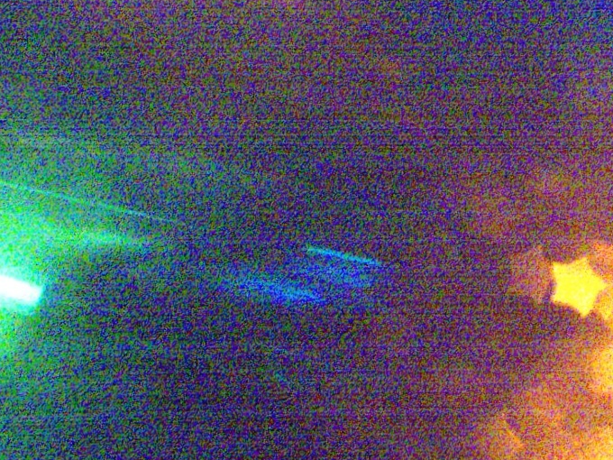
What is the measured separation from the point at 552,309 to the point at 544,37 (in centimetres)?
2756

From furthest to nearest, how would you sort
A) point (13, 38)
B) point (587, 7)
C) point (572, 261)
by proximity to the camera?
point (13, 38)
point (587, 7)
point (572, 261)

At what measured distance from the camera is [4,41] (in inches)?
2145

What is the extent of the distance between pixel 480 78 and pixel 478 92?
0.54 m

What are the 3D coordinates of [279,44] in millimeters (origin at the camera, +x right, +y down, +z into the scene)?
(-1043, -7375, 36846)

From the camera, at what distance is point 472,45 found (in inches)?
1154

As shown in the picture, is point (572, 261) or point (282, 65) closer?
point (572, 261)

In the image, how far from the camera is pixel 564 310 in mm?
3503

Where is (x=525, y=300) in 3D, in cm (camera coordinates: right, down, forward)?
(92, 29, 367)

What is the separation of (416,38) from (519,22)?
5.40 m

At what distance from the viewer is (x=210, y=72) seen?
3652 centimetres

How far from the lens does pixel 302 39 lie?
3784cm

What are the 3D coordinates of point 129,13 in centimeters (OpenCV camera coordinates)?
(-859, -1042, 4537)

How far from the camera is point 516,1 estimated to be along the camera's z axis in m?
29.3

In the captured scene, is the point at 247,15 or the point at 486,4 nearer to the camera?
the point at 486,4

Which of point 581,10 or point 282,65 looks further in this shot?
point 282,65

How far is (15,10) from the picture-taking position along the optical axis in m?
54.3

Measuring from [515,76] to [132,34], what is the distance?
770 inches

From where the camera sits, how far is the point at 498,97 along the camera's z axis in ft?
101

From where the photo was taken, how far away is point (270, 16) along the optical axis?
3694 cm

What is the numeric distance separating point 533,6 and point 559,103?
3.31 metres

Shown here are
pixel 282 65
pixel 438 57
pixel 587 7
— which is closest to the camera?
pixel 438 57

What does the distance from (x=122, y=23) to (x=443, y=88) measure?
61.9ft
